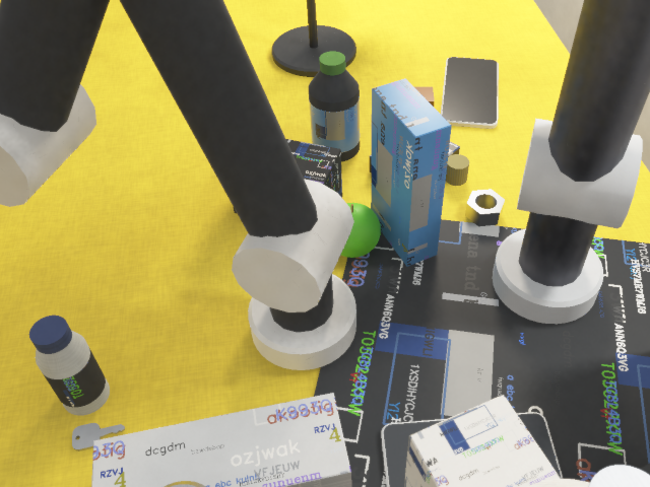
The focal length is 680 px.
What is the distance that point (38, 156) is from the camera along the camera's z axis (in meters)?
0.504

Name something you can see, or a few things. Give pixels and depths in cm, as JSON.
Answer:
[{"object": "nut", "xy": [484, 201], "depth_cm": 78.7}, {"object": "bottle", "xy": [69, 365], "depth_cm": 58.6}, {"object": "phone", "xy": [470, 92], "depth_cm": 93.8}, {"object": "box", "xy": [408, 169], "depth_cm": 64.3}]

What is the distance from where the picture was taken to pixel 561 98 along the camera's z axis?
1.717 ft

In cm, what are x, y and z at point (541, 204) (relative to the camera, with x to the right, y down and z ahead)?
(18.8, -3.4, 58.3)

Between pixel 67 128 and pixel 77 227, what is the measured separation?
299mm

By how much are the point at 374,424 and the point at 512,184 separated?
36.4cm

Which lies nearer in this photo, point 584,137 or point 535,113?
point 584,137

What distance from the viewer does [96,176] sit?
2.832 feet

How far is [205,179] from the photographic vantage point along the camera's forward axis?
0.851m

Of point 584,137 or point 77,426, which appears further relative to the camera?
point 77,426

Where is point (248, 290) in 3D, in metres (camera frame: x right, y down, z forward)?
(-0.066, 0.041, 0.596)

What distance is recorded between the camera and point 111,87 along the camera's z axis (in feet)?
3.255

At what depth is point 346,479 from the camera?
0.521m

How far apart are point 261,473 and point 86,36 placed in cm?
33.3

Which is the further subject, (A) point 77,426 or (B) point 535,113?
(B) point 535,113

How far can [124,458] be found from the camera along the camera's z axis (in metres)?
0.531

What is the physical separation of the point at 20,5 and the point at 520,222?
54.9 cm

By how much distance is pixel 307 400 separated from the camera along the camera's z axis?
0.556 meters
